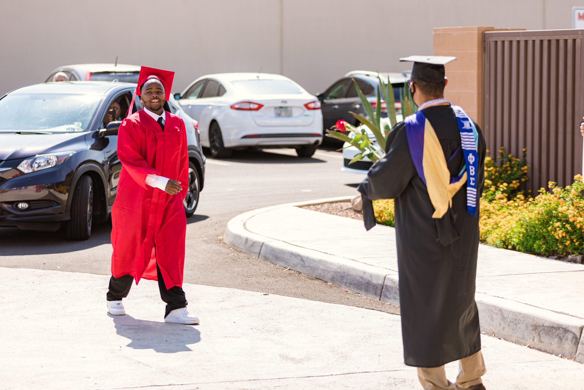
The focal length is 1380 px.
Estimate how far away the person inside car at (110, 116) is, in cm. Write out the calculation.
Endpoints: (118, 102), (105, 126)
Physical span ~ 31.0 cm
Apparent span = sqrt((118 - 105)**2 + (126 - 102)**2) = 27 px
Distance = focal length * physical span / apparent span = 1380 * 31.0 / 27 = 1584.4 cm
